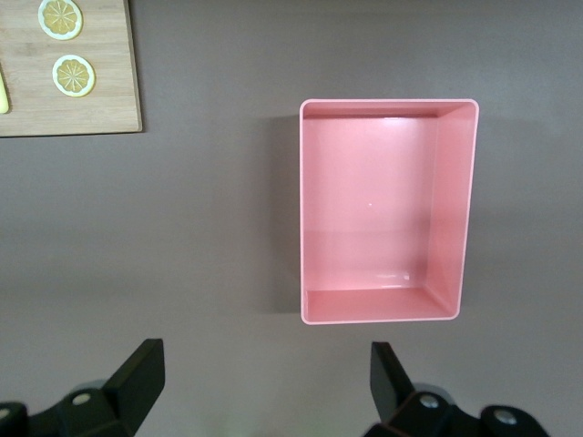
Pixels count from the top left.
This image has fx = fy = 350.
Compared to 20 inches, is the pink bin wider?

no

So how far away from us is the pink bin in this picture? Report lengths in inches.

approx. 22.8 inches

